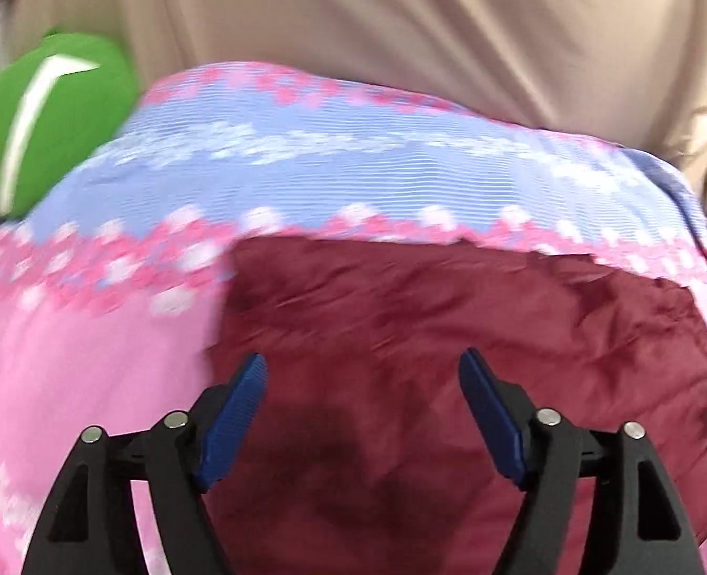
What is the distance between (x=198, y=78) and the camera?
36.3cm

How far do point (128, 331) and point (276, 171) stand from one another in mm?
249

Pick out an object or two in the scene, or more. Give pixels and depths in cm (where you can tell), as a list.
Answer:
- bedsheet [72,372]
- garment [467,325]
- cushion [46,135]
- curtain [362,30]: 36.2 cm

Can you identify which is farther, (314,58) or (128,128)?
(314,58)

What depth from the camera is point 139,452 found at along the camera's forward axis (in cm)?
6.4

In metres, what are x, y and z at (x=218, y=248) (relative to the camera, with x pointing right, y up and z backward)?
(-0.128, 0.036, -0.288)

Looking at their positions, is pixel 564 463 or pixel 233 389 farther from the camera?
pixel 233 389

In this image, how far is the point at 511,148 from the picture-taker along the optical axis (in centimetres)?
42.2

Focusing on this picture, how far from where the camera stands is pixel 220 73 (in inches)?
14.56

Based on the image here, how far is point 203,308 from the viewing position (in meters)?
0.242

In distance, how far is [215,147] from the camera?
1.195ft

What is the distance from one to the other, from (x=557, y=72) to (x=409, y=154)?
1.118ft

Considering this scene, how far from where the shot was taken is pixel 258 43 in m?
0.374

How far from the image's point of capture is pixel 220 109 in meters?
0.371

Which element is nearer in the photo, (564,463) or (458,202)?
(564,463)

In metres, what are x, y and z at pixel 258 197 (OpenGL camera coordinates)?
(-0.104, 0.098, -0.336)

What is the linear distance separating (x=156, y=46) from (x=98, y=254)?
361mm

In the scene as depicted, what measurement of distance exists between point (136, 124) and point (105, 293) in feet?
0.888
